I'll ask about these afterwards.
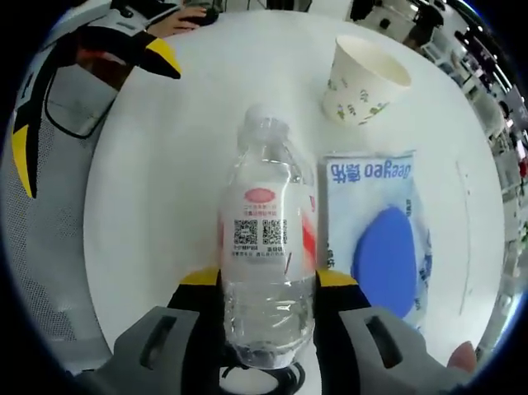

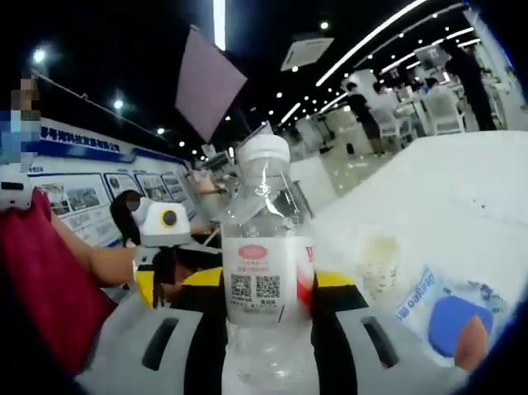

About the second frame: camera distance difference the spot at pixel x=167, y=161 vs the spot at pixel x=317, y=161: 180 cm
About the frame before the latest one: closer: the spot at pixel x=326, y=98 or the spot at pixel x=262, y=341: The spot at pixel x=262, y=341
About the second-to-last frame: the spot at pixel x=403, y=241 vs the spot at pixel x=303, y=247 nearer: The spot at pixel x=303, y=247
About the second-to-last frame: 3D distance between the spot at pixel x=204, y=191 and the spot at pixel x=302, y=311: 11 cm
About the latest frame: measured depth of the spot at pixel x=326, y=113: 498 cm
